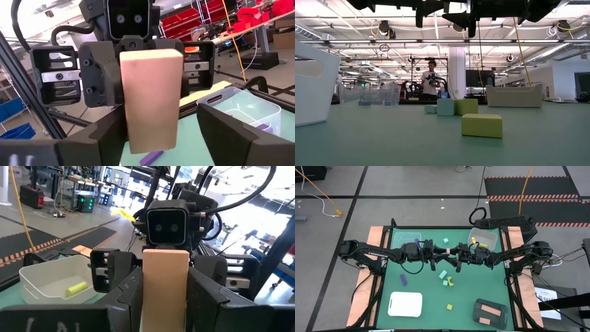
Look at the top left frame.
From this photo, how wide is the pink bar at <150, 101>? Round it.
3 cm, roughly.
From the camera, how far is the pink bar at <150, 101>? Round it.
Its depth is about 9 cm.
